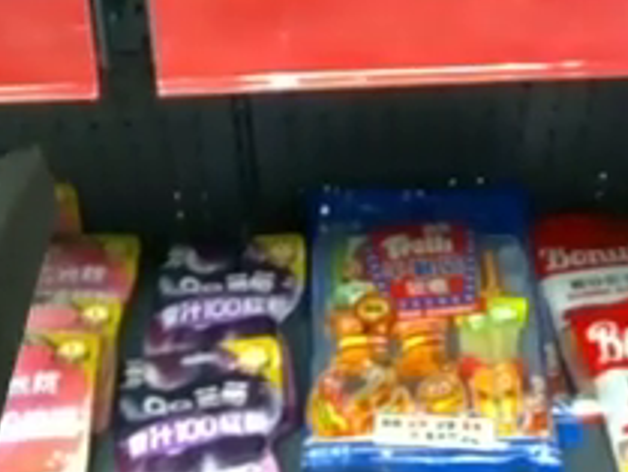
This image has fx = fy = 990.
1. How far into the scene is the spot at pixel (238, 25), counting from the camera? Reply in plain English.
It's 30cm away.
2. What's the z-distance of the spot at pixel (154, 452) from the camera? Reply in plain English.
Approximately 64cm.
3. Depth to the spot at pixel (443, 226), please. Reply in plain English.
Roughly 73cm from the viewpoint.
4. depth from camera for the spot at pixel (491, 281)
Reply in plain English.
It's about 70cm away.
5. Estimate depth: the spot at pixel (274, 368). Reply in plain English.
About 67cm.
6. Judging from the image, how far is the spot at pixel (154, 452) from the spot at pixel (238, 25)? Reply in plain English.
40cm
